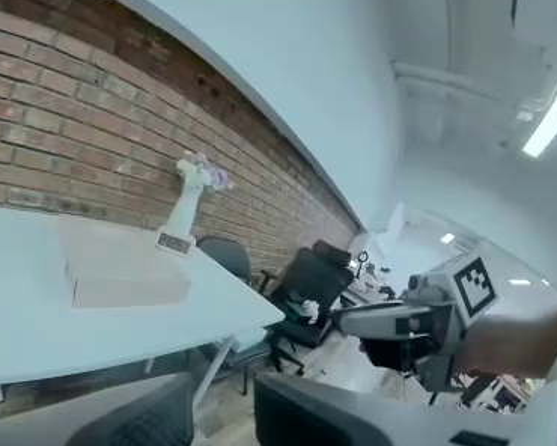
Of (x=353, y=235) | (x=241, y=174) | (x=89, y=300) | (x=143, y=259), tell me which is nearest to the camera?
(x=89, y=300)

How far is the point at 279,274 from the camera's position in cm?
197.9

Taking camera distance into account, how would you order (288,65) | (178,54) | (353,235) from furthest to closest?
(353,235)
(288,65)
(178,54)

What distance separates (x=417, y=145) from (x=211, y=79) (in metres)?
3.610

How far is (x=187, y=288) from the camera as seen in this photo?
463mm

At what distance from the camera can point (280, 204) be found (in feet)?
5.189

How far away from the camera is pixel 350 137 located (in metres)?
1.738

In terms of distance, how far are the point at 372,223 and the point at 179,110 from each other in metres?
3.271

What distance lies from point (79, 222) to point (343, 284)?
1789 millimetres

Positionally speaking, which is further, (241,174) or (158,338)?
(241,174)

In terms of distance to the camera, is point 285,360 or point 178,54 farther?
point 285,360

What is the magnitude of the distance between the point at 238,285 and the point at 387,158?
280.7cm

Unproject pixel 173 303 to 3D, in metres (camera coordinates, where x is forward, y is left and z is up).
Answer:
(0.442, 0.227, -0.176)

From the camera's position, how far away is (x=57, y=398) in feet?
1.629

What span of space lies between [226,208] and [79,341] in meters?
0.994

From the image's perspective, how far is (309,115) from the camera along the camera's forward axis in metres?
1.231

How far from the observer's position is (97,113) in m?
0.559

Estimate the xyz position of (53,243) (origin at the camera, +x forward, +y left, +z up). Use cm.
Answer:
(39.2, 54.6, -3.0)

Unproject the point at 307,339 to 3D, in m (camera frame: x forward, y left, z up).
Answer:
(1.313, -0.204, -0.713)

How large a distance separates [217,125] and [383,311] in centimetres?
96.8

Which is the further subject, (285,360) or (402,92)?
(402,92)

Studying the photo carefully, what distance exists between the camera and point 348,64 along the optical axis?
1.377 metres

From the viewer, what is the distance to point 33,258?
30.2 cm
